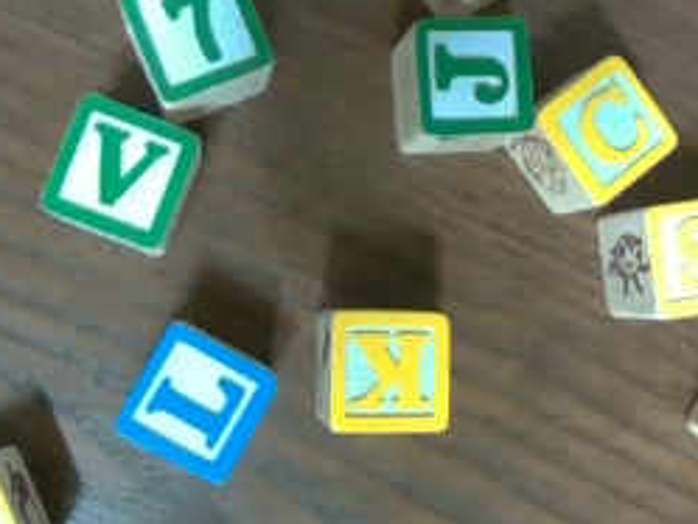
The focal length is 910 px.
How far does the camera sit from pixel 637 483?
26.8cm

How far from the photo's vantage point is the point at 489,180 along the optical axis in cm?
26.4

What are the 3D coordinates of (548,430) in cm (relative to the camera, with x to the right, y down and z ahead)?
(5.8, 4.9, 26.4)

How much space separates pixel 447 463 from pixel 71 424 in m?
0.105

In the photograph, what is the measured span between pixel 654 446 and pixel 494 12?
0.136 metres

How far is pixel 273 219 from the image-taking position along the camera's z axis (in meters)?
0.254

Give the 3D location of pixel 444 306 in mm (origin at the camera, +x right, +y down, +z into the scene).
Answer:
(27, 13, 260)

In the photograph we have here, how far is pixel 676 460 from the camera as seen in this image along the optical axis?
0.270m

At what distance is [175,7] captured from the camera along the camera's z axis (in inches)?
8.73

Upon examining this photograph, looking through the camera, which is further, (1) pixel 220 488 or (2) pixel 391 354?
(1) pixel 220 488

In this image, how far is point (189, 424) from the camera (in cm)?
21.8

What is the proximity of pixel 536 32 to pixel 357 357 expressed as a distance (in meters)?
0.113

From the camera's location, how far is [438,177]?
261mm

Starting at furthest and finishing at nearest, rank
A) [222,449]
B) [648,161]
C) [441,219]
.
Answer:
[441,219] > [648,161] > [222,449]

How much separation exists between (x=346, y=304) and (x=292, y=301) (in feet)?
0.049

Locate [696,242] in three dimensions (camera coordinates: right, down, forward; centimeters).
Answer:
(9.2, -0.5, 24.1)

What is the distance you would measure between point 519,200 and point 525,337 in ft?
0.131

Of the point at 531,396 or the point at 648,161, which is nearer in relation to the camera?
the point at 648,161

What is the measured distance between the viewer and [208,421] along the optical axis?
0.719ft

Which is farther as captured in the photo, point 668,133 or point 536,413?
point 536,413

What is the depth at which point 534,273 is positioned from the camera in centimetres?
26.5

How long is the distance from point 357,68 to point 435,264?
60 millimetres

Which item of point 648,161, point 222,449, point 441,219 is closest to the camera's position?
point 222,449
